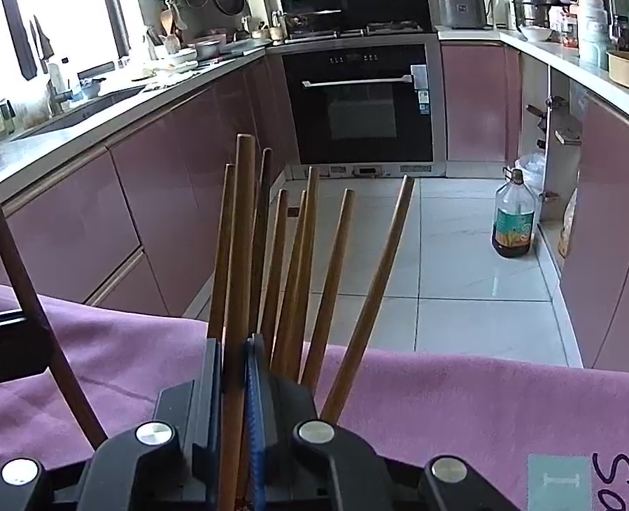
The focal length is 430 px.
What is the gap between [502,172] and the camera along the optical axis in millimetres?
2101

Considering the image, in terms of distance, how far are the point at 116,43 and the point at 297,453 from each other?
236.1 centimetres

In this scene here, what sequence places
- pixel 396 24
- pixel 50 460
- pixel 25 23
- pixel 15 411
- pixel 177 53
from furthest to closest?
pixel 396 24 > pixel 177 53 > pixel 25 23 > pixel 15 411 > pixel 50 460

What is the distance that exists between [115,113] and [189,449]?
1.140 meters

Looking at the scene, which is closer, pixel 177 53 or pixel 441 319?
pixel 441 319

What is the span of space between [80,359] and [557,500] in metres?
0.397

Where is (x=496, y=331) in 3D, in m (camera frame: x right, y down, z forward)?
(0.592, 0.239, 1.281)

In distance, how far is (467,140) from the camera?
2081 millimetres

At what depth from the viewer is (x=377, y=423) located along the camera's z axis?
273 millimetres

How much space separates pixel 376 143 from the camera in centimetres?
220.9

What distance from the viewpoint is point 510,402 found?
0.267 metres

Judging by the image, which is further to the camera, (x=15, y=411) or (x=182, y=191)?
(x=182, y=191)

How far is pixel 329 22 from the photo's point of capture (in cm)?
212.7

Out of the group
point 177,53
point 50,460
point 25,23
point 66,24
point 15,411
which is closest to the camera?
point 50,460

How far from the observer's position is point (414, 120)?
2.090m

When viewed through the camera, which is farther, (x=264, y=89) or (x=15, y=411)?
(x=264, y=89)

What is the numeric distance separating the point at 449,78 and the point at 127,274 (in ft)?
5.657

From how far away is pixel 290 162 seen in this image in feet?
7.705

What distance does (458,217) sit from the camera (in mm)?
1890

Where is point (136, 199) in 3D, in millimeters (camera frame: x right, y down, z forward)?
(-482, -153, 1096)

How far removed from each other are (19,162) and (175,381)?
740 millimetres

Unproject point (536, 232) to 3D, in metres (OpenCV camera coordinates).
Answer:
(0.904, -0.084, 1.572)

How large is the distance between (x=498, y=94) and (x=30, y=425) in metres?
2.207
